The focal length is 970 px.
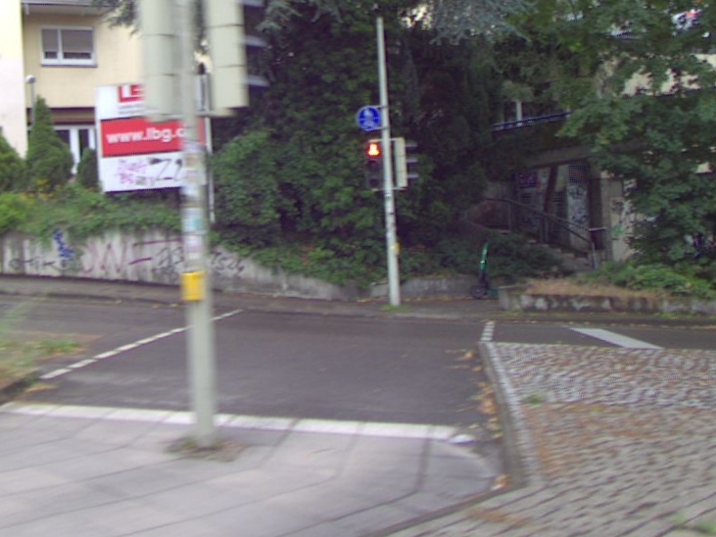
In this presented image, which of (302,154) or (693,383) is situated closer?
(693,383)

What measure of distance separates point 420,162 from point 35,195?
8.55 meters

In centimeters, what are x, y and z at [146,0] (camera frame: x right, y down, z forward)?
(-144, -178, 652)

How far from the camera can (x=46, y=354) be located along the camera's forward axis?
1016 centimetres

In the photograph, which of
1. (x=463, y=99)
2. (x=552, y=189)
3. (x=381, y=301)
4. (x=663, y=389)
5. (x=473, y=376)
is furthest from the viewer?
(x=552, y=189)

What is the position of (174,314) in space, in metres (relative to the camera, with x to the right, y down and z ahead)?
(-2.87, 0.70, 15.16)

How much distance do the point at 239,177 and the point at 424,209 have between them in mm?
5350

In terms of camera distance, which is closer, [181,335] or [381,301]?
[181,335]

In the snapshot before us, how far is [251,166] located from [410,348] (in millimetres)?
8167

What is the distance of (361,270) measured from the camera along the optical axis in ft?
65.8

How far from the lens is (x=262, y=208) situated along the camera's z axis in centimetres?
1913

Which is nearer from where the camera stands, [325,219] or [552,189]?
[325,219]

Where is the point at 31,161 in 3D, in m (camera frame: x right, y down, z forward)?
(-7.20, -2.27, 20.67)

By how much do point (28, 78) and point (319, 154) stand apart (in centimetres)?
1086

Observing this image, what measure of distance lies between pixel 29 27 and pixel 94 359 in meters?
24.9

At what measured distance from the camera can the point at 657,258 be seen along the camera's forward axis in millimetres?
20155

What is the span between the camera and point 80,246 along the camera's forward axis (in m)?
19.5

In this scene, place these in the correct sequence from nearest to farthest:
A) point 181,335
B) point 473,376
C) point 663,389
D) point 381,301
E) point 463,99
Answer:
point 663,389
point 473,376
point 181,335
point 381,301
point 463,99

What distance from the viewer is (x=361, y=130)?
20.0 metres

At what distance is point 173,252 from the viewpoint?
1933 cm

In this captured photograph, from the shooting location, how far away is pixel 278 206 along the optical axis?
19.9 meters

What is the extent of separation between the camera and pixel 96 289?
1761 cm

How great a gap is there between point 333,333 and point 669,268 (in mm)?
7995
